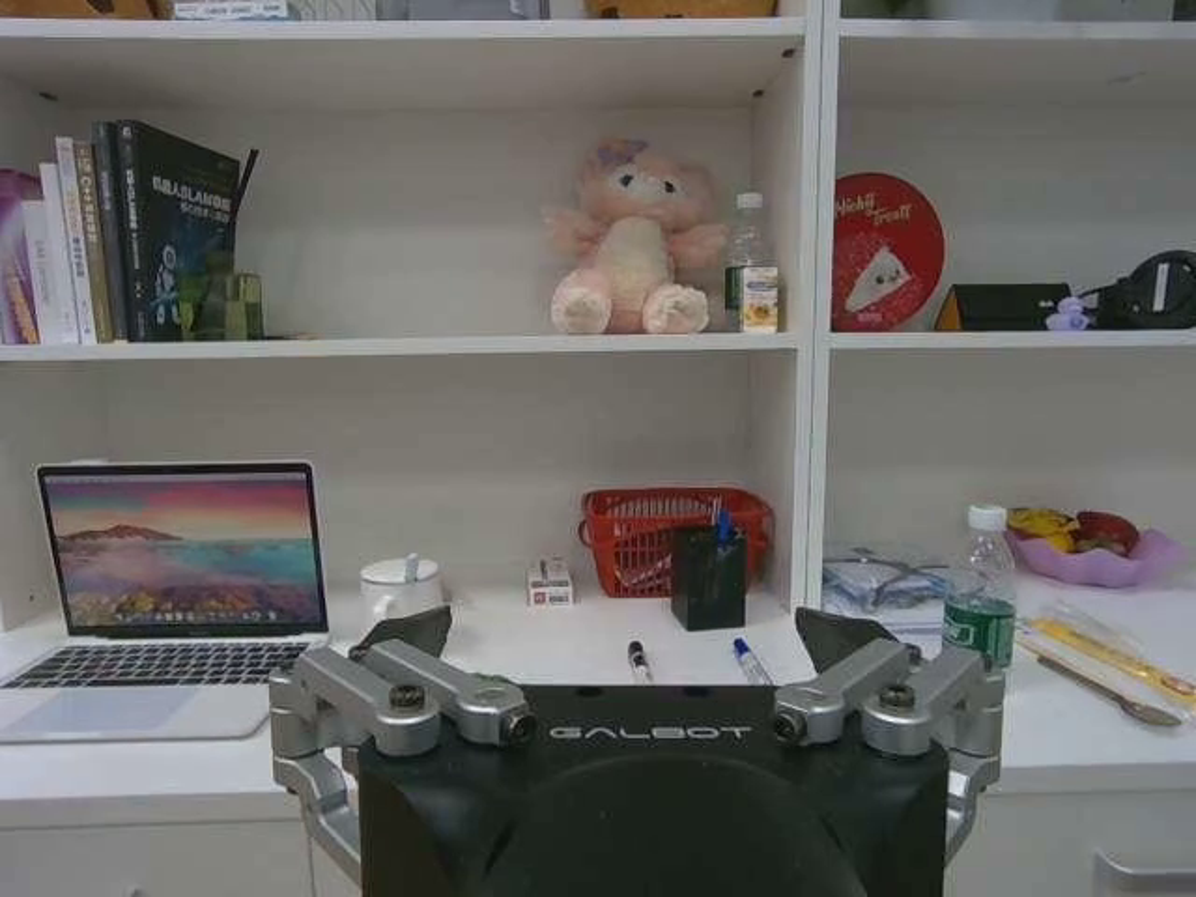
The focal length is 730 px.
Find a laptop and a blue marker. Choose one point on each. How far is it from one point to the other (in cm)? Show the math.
Laptop: at (189, 570), depth: about 81.9 cm
Blue marker: at (744, 654), depth: about 78.8 cm
Offset in the image plane: about 62.6 cm
Depth offset = 81.9 - 78.8 = 3.1 cm
Straight-line distance = sqrt(offset in the image plane^2 + depth offset^2) = sqrt(62.6^2 + 3.1^2) = 62.7 cm
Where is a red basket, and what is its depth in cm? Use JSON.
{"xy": [628, 524], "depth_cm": 95.6}
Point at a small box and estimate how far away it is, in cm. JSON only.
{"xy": [550, 583], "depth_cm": 97.7}
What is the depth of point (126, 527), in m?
0.81
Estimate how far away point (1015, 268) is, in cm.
109.9
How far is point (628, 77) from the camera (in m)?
0.93
